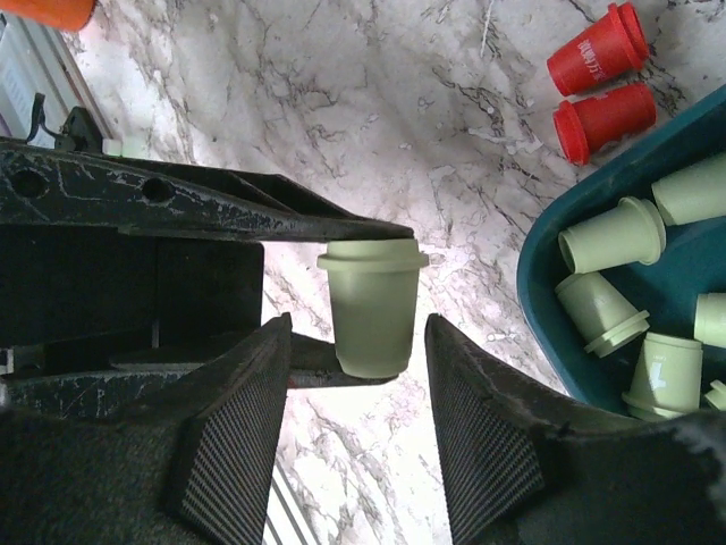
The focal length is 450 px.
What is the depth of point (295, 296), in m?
0.370
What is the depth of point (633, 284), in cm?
24.6
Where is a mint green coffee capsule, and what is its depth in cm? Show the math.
Location: (372, 304)
Opposite edges: (371, 241), (376, 378)
Span in pixels = √((376 − 371)² + (378 − 241)²) = 137 px
Actual span ≈ 4.4 cm
Distance from the camera = focal length × actual span ÷ span in pixels = 450 × 4.4 ÷ 137 = 14.5 cm
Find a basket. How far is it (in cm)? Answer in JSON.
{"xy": [535, 284], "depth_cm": 22.7}
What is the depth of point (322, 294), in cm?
35.6
